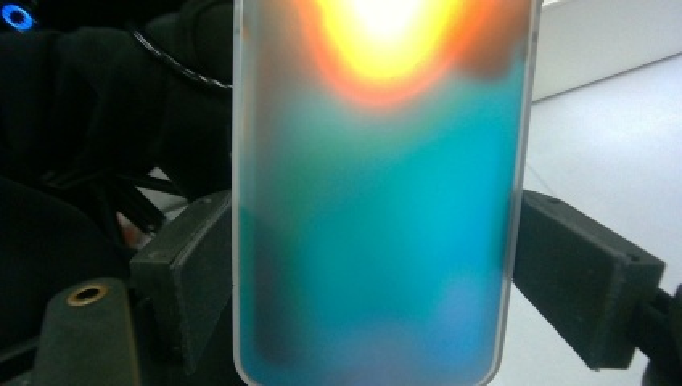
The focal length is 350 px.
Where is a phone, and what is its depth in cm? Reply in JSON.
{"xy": [382, 100], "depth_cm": 7.4}
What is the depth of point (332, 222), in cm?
7.8
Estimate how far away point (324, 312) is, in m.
0.080
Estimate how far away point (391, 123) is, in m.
0.075
